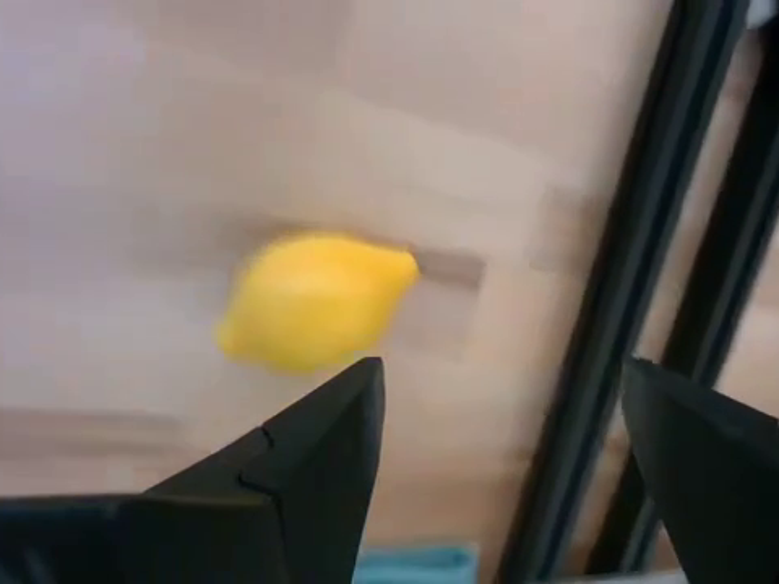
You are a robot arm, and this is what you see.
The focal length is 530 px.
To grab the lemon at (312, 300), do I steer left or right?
left

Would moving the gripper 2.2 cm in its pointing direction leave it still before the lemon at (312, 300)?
yes

